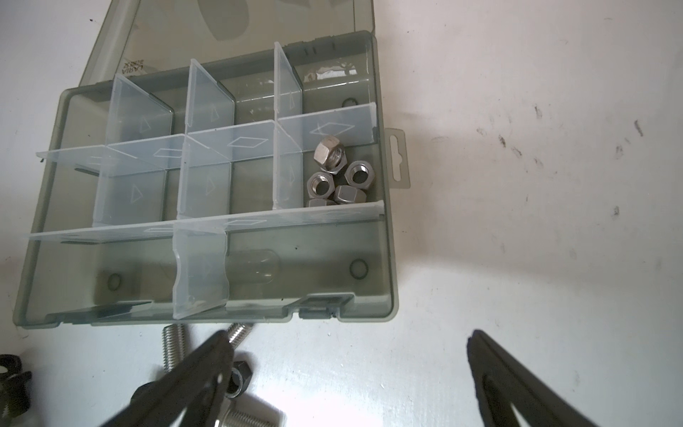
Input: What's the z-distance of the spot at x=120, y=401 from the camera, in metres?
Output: I'd estimate 0.212 metres.
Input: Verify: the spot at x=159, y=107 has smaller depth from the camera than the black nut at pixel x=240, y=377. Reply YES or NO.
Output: NO
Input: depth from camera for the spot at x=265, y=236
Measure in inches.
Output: Approximately 8.5 inches.
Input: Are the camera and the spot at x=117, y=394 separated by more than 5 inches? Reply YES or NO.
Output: YES
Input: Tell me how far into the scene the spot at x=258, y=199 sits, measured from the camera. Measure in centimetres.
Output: 22.3 centimetres, roughly.
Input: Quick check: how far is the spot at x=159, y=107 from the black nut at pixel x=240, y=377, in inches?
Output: Straight line: 9.8 inches.
